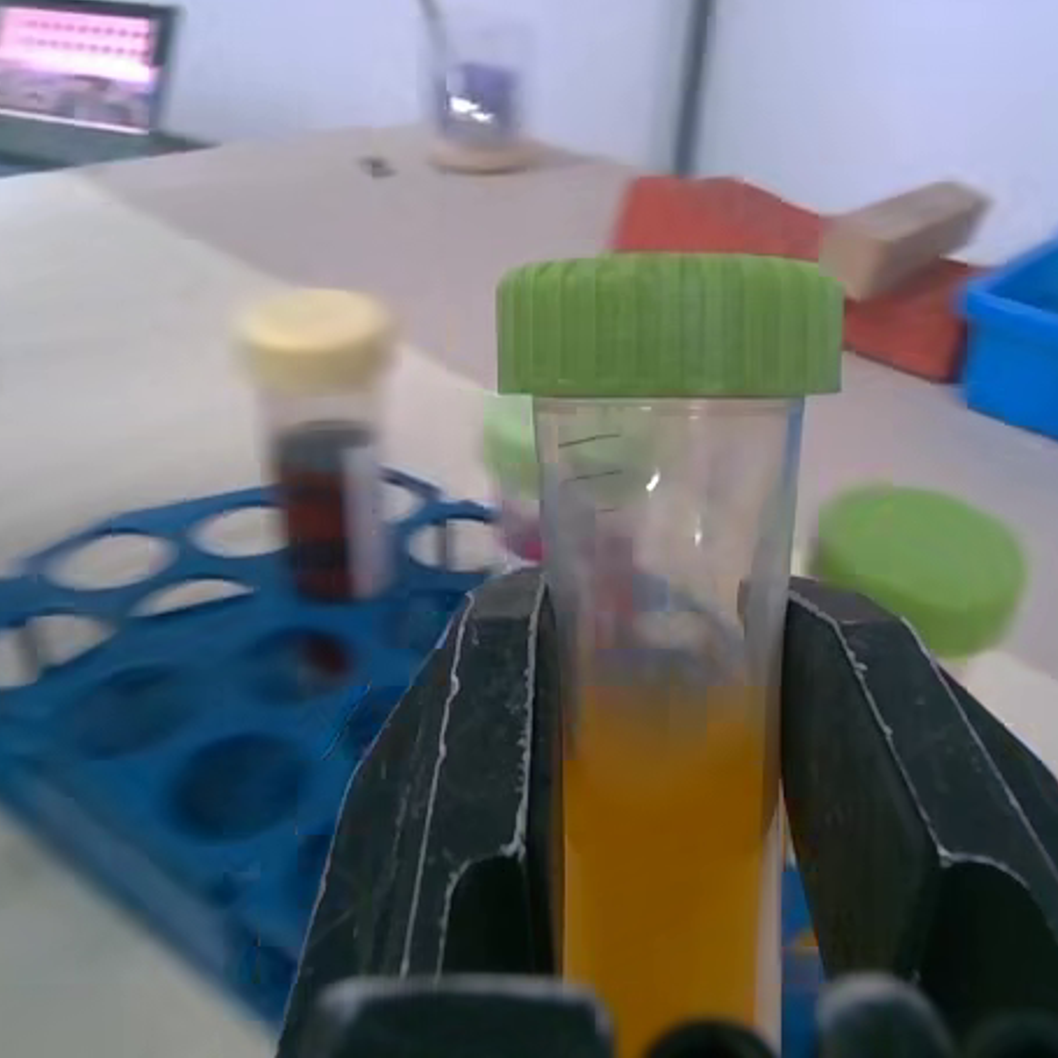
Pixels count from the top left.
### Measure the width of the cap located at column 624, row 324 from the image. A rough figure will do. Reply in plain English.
The cap located at column 624, row 324 measures 12 mm across.

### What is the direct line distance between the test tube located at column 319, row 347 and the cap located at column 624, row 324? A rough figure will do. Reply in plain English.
As the crow flies, the test tube located at column 319, row 347 to the cap located at column 624, row 324 is 140 mm.

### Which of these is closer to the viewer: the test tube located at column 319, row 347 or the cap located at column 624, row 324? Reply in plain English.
Of the cap located at column 624, row 324 and the test tube located at column 319, row 347, the one nearer the lens is the cap.

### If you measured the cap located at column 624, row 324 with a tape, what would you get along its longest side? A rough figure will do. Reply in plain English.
The estimated length of the cap located at column 624, row 324 is 31 mm.

